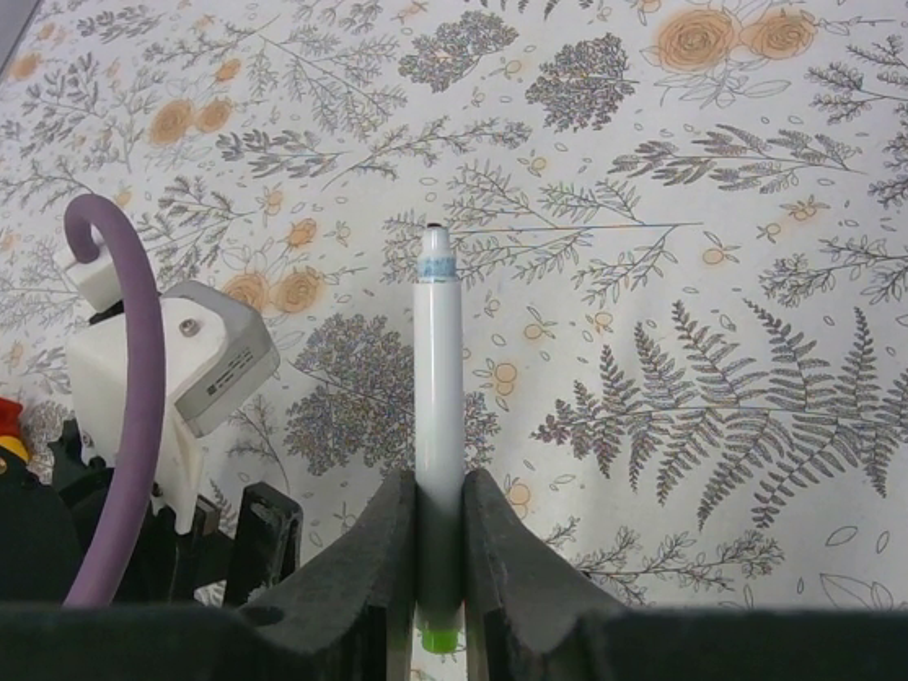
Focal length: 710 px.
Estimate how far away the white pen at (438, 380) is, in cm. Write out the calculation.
Actual size ≈ 7.9 cm
Opposite edges: (436, 223), (442, 652)
Size in the image = √((442 − 436)² + (652 − 223)²) = 429 px
Depth = focal length × actual size / size in the image = 710 × 7.9 / 429 = 13.1 cm
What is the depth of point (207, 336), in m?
0.215
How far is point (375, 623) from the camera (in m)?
0.076
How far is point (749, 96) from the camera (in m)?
0.338
